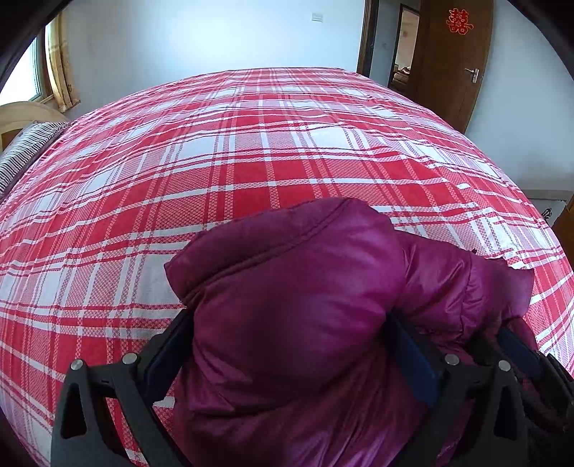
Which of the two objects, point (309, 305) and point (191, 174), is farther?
point (191, 174)

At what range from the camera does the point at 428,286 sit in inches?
3.91

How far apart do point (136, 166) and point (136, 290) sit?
182 millimetres

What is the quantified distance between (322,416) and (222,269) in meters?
0.081

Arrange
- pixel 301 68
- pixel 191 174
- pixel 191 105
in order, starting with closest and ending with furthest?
pixel 191 174 < pixel 191 105 < pixel 301 68

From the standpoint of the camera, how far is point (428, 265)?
10.3 centimetres

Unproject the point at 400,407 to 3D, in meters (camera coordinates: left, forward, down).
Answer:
(-0.054, 0.076, 0.079)

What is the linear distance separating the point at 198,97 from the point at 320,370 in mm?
559

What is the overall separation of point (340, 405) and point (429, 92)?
2.718 meters

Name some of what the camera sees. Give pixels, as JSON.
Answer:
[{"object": "striped pillow", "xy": [25, 151]}, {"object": "brown door", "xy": [456, 54]}]

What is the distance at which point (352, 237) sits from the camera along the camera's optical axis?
9.2 centimetres

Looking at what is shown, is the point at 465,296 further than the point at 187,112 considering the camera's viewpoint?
No

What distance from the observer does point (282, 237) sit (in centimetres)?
9.2

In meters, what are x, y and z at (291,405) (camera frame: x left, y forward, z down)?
(-0.001, 0.080, 0.072)

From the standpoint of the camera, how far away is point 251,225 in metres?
0.094

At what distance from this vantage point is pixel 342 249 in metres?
0.090

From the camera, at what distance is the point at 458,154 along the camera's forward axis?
263 mm

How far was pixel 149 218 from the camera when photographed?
16.4 cm
